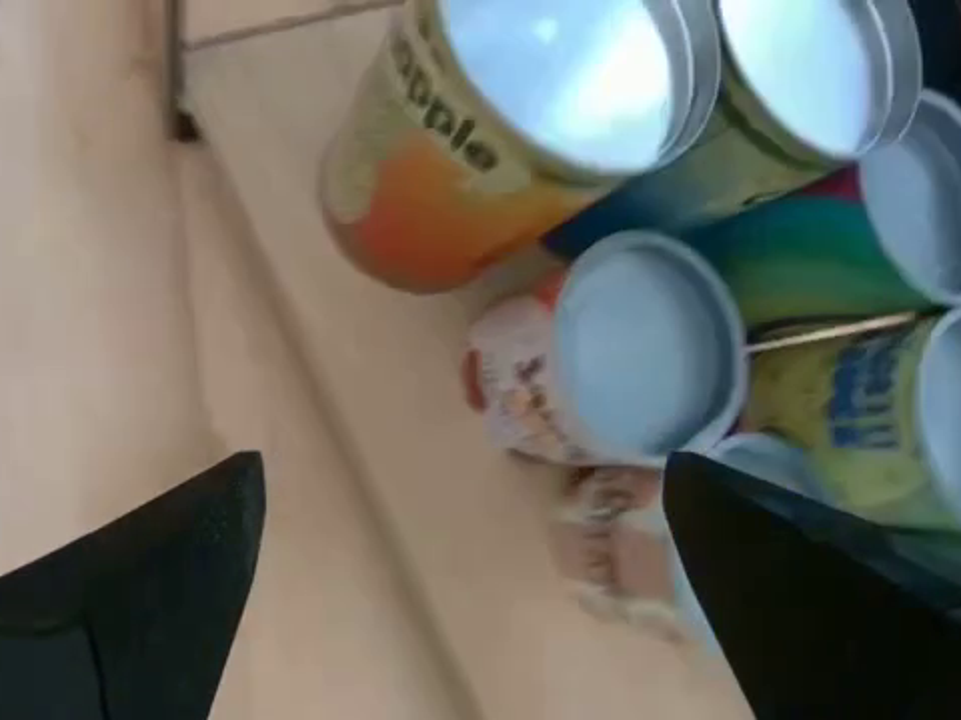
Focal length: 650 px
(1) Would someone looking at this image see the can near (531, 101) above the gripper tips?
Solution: Yes.
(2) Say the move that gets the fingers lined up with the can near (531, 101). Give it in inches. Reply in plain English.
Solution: 0.5 in to the right and 2.3 in up to line up with the can near (531, 101).
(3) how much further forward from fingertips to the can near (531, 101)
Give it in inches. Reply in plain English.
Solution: Approx. 1.8 in.
